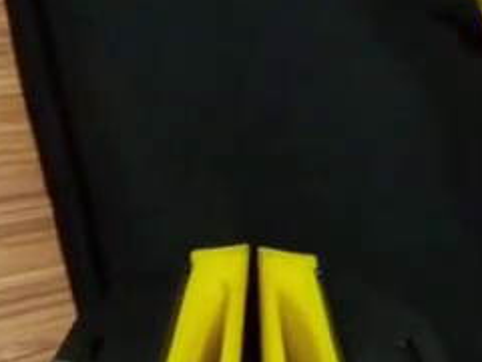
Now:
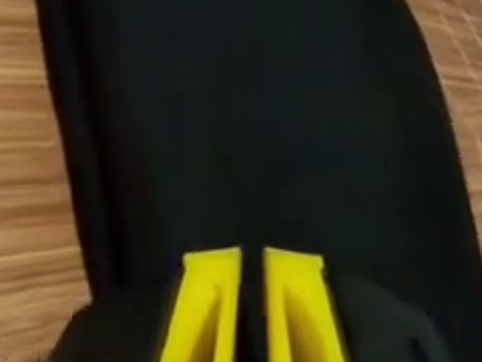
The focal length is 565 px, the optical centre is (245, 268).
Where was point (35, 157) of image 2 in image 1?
[22, 170]
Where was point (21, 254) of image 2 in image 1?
[12, 276]
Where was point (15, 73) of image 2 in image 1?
out of view
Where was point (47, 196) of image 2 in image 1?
[33, 211]
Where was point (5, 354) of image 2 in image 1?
out of view
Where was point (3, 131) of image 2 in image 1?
out of view
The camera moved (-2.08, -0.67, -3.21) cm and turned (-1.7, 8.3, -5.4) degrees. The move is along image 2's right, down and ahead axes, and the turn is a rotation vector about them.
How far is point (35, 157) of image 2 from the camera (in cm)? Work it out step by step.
Same point in image 1: (22, 170)
Lens distortion: too large to triangulate
Estimated depth ≈ 22.0 cm
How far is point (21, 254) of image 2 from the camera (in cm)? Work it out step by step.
Same point in image 1: (12, 276)
Lens distortion: too large to triangulate
Estimated depth ≈ 20.2 cm
